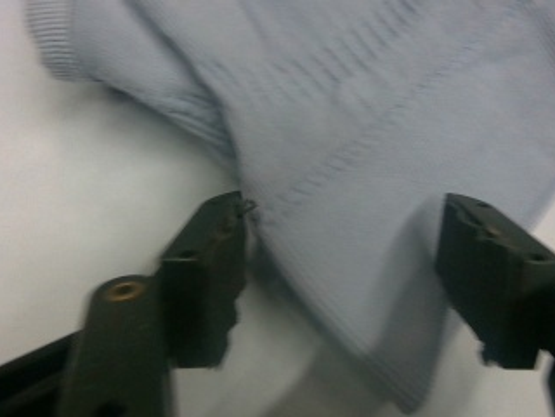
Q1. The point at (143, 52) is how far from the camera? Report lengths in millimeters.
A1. Roughly 104 mm.

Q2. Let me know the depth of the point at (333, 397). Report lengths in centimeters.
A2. Roughly 9.8 cm.

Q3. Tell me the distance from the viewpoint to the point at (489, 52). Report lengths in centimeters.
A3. Roughly 12.2 cm.

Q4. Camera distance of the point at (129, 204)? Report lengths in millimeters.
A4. Roughly 121 mm.

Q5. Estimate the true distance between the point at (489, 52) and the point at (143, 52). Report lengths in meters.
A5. Roughly 0.110 m.

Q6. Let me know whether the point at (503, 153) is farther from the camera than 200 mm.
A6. Nope.

